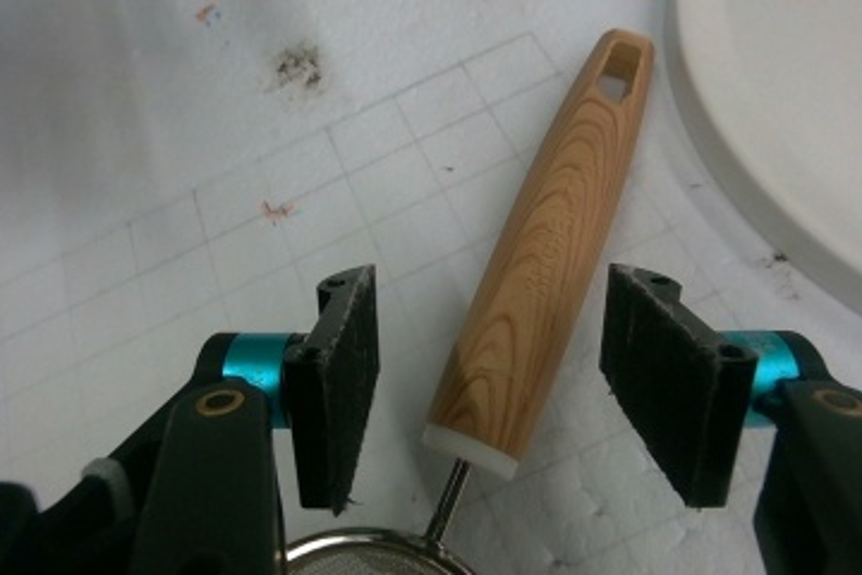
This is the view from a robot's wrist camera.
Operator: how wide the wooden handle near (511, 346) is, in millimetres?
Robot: 22 mm.
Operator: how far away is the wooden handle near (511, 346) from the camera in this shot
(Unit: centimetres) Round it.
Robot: 11 cm.
